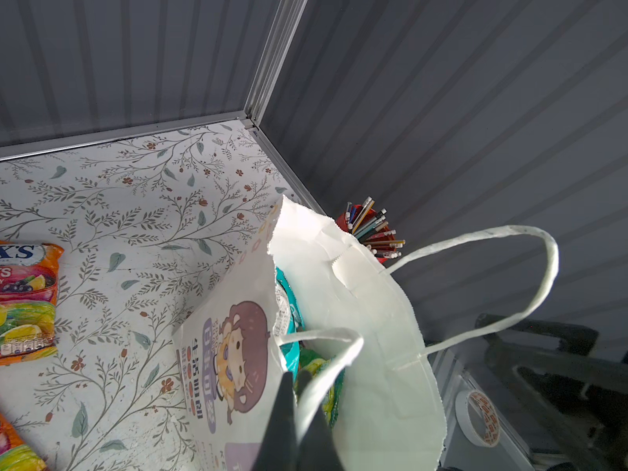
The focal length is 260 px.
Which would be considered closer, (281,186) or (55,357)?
(55,357)

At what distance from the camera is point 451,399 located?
0.573m

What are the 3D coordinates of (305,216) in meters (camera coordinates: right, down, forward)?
(-0.008, -0.015, 0.234)

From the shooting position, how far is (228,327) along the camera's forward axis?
223 millimetres

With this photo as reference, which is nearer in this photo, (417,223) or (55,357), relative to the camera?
(55,357)

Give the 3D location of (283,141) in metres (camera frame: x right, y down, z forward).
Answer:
(-0.085, -0.238, 0.713)

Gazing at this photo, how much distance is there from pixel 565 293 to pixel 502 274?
83mm

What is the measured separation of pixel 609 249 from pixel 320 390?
1.741ft

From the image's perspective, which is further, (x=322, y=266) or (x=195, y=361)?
(x=195, y=361)

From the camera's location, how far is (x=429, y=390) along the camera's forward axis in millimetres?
215

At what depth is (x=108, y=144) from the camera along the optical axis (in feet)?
1.473

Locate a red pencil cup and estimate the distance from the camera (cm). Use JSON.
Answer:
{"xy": [367, 228], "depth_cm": 48.8}

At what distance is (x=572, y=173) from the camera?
40.0cm

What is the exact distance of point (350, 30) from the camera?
505 millimetres

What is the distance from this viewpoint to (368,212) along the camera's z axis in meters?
0.485

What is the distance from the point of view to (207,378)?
252 millimetres

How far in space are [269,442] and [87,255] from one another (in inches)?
16.93

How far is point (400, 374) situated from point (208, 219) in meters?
0.395
